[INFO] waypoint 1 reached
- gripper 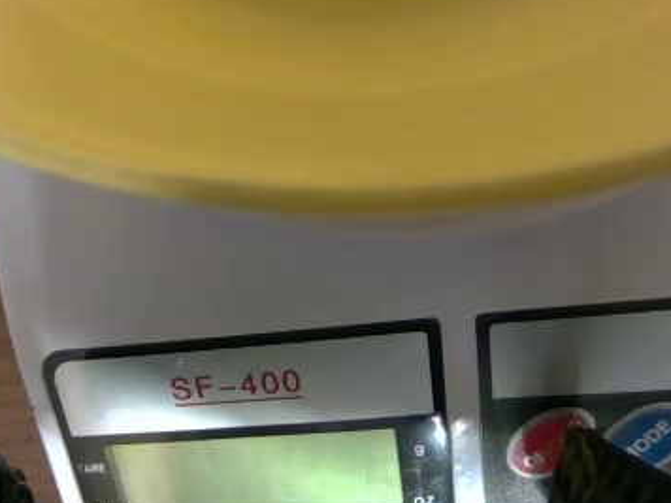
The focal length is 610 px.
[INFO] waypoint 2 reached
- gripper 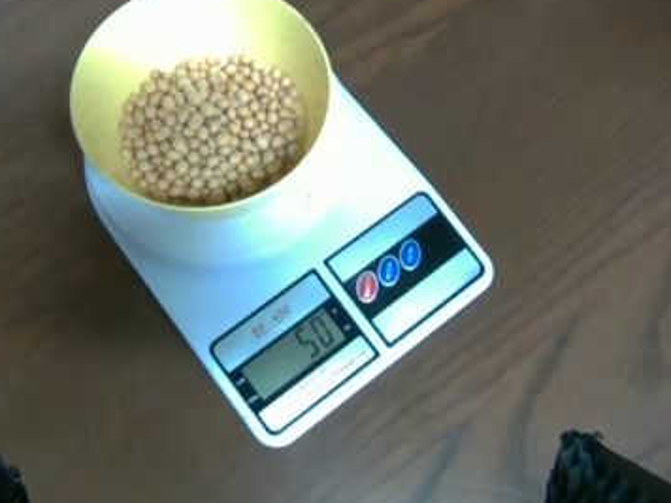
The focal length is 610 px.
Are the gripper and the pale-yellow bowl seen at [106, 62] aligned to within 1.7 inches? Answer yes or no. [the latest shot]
No
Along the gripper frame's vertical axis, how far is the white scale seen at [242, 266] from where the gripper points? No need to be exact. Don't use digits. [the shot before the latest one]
Up by one inch
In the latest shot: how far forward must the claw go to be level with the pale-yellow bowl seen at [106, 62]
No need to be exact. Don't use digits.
Nine inches
